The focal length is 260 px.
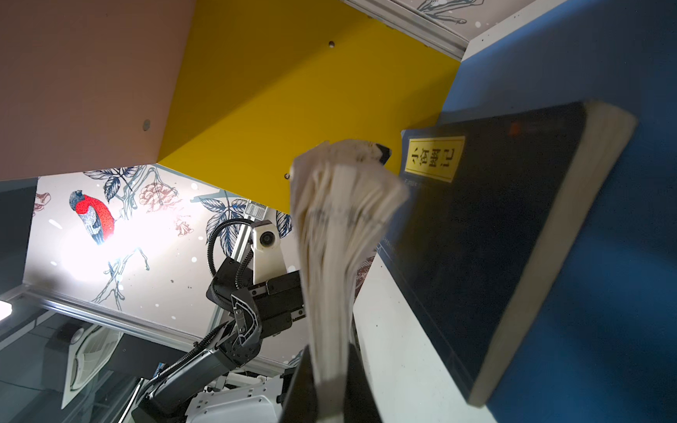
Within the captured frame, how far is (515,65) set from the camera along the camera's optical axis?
183 millimetres

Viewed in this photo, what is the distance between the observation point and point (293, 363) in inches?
35.06

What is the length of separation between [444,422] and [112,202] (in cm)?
90.8

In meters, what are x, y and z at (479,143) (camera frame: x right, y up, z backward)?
(0.087, 0.040, -0.166)

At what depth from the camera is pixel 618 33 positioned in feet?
0.395

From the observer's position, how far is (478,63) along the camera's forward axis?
0.232 meters

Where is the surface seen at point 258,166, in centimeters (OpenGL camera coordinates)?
(-8.3, 4.4, -27.0)

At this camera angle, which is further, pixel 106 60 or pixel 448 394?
pixel 448 394

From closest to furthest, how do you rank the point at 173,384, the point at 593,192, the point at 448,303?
the point at 593,192 < the point at 448,303 < the point at 173,384

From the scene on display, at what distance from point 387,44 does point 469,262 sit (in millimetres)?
210

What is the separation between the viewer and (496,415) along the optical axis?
118 mm

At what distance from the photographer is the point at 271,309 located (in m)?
0.367

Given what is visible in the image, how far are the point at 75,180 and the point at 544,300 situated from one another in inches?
39.95

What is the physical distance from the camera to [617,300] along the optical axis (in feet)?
0.299

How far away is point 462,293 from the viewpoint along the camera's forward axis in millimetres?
148

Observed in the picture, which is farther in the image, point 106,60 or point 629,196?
point 106,60

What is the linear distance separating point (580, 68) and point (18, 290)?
1.249m

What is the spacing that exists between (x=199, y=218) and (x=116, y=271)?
0.307m

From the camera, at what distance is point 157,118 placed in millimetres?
235

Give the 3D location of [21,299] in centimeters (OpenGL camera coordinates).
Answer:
(-92.7, -23.9, -73.6)

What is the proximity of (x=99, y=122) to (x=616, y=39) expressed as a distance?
29.3cm

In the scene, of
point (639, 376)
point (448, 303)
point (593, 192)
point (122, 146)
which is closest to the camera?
point (639, 376)

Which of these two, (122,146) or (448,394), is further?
(448,394)
